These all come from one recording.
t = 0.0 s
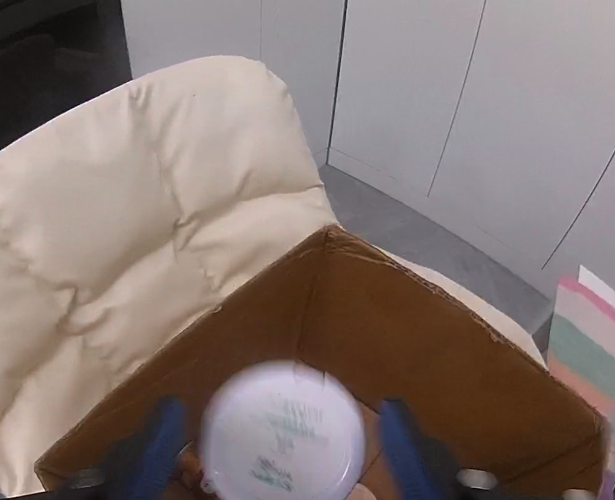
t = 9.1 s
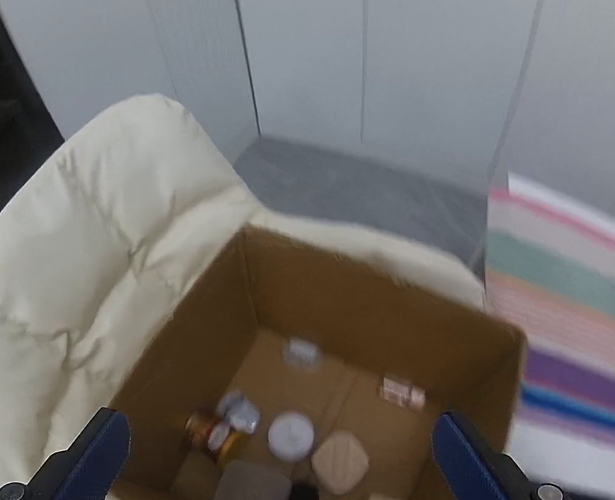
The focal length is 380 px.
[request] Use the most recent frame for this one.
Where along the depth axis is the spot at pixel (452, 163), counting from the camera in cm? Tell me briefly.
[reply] Depth: 123.2 cm.
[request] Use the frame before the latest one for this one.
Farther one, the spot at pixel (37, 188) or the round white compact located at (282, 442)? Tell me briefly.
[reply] The more distant is the spot at pixel (37, 188).
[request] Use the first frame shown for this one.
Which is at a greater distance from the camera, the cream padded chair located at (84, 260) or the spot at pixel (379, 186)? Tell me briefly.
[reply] The farther one is the spot at pixel (379, 186).
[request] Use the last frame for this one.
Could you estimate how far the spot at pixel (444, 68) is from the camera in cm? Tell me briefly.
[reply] Around 98.7 cm.
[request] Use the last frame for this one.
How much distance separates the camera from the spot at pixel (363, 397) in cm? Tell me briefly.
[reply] Depth: 46.5 cm.
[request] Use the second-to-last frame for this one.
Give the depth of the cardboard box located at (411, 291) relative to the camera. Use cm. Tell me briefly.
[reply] About 28.5 cm from the camera.
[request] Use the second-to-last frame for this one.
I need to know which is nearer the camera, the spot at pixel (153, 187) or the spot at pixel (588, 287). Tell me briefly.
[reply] Looks like the spot at pixel (153, 187).
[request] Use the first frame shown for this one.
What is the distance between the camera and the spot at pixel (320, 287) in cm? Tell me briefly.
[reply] Depth: 34.4 cm.
